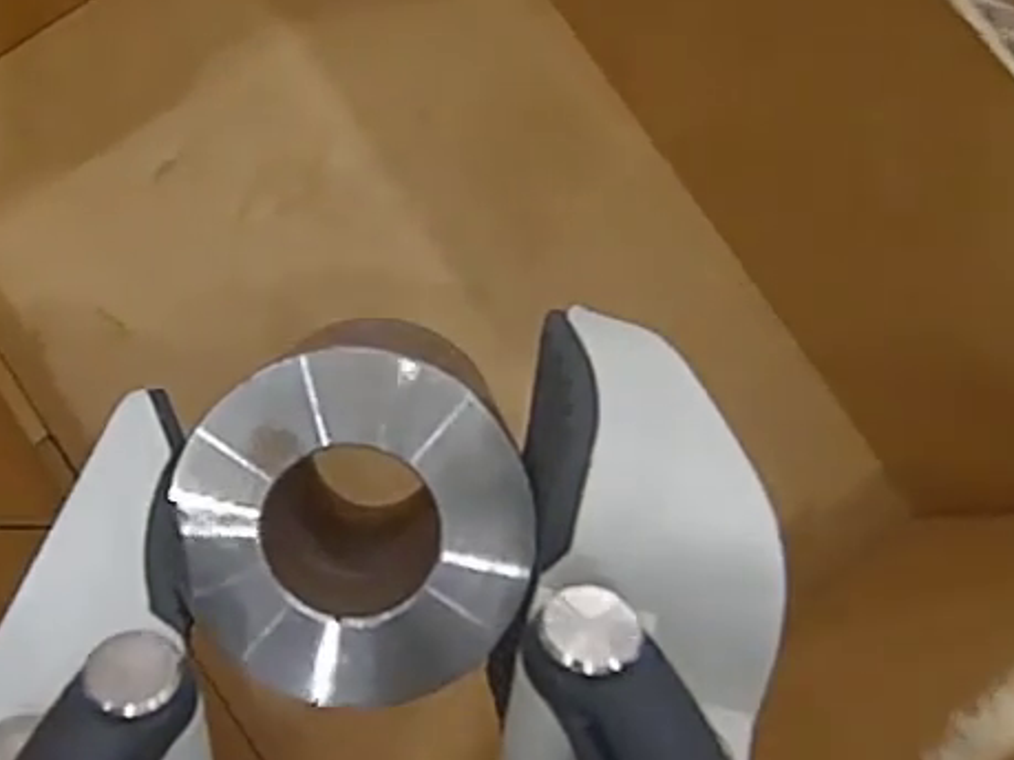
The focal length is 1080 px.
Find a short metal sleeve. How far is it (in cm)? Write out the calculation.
Position in the image: (250, 489)
Endpoints: (323, 348), (389, 708)
Size in pixels = √((389 − 323)² + (708 − 348)²) = 366 px
Actual size ≈ 4.0 cm
Distance from the camera = focal length × actual size ÷ size in pixels = 1080 × 4.0 ÷ 366 = 11.8 cm
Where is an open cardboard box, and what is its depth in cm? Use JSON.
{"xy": [690, 69], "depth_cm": 30.8}
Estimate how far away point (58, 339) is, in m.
0.345
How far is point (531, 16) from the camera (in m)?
0.361
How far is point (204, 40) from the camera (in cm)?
35.9
